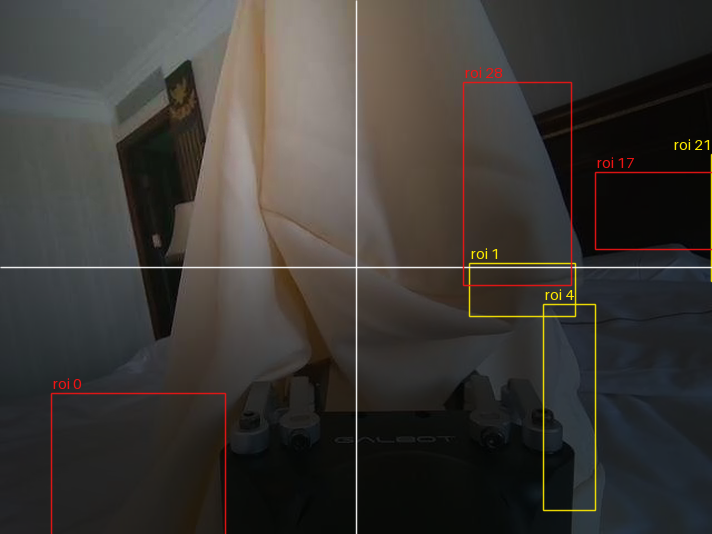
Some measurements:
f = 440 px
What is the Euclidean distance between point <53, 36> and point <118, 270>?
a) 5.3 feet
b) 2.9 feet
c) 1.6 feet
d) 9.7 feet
a
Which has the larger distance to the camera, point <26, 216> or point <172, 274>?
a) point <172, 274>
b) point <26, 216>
a
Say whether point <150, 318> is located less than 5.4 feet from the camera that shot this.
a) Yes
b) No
b
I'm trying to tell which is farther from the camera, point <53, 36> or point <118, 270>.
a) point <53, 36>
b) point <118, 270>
b
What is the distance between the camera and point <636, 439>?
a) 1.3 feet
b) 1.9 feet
a
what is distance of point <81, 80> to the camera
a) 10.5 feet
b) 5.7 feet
a
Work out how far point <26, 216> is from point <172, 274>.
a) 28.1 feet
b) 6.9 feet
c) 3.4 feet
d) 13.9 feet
c
